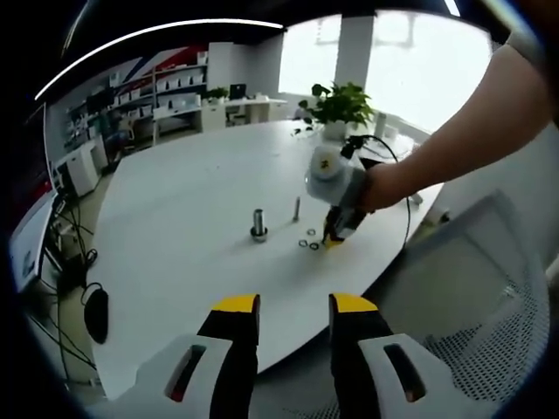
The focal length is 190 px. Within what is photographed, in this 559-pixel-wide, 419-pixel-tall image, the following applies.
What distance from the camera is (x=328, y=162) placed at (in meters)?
0.208

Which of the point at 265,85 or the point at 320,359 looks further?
the point at 265,85

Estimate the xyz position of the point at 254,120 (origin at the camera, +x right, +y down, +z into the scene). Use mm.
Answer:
(-723, -1823, 3276)

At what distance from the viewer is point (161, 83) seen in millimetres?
2873

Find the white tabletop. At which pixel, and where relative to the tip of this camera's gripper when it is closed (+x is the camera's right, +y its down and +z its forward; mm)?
[175,227], offset (-264, -19, 241)

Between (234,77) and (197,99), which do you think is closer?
(197,99)

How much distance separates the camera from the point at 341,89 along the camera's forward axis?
2.690 feet

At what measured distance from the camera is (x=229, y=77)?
379.1 centimetres

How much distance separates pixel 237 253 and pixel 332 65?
11.816ft

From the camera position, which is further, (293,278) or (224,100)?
(224,100)

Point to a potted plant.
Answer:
(339, 105)

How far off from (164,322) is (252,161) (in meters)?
0.583

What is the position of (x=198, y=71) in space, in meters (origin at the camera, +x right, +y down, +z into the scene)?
(-2.442, -3.754, 3.339)

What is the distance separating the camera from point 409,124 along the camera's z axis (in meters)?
2.018

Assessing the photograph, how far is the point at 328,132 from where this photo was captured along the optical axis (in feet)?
3.233

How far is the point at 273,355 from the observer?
0.199 metres

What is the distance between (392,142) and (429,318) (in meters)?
1.348

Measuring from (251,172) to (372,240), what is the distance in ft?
1.375

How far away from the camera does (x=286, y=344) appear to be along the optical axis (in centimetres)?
21.4
